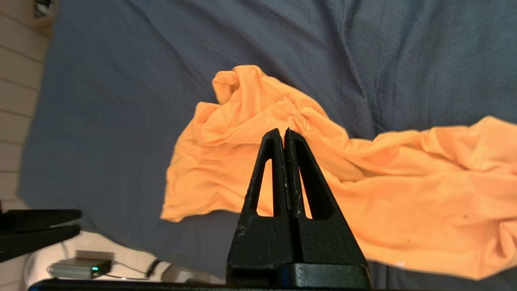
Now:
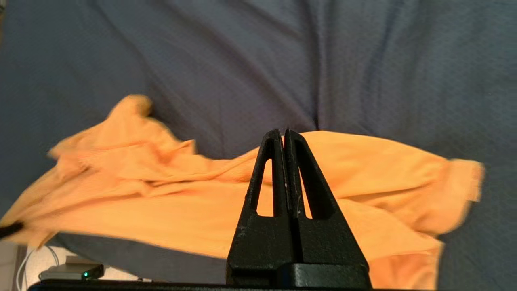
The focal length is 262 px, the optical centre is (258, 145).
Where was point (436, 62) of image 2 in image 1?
[445, 70]
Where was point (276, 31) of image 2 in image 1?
[301, 39]
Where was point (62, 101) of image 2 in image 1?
[102, 94]
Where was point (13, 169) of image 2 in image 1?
[53, 154]
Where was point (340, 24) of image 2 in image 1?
[360, 35]
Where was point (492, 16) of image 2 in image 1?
[496, 33]
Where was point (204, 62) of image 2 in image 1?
[235, 63]
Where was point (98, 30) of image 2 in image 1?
[140, 33]
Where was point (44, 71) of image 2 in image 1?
[88, 67]
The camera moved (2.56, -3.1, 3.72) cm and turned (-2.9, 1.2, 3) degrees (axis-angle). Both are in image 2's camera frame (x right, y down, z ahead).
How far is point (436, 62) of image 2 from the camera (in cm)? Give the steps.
Same point in image 1: (445, 70)
Lens distortion: small
Without the rotation = (445, 70) rotated by (2.9, -1.2, -3) degrees = (435, 47)
Parallax in y = 47 - 62 = -15 px
Pixels from centre = 47 - 145 = -98 px
Depth = (focal length × move down - pixels from centre × move ahead) / parallax = (262 × (-3.1) - (-98) × 3.72) / (-15) = (-812.2 - (-364.56)) / (-15) = -447.64 / (-15) = 29.8 cm
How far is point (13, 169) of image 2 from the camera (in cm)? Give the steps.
Same point in image 1: (53, 154)
Lens distortion: small
Without the rotation = (53, 154) rotated by (2.9, -1.2, -3) degrees = (45, 152)
Parallax in x = 45 - 13 = 32 px
Pixels from centre = 45 - 258 = -213 px
Depth = (focal length × move right - pixels from centre × move ahead) / parallax = (262 × 2.56 - (-213) × 3.72) / 32 = (670.72 - (-792.36)) / 32 = 1463.08 / 32 = 45.7 cm
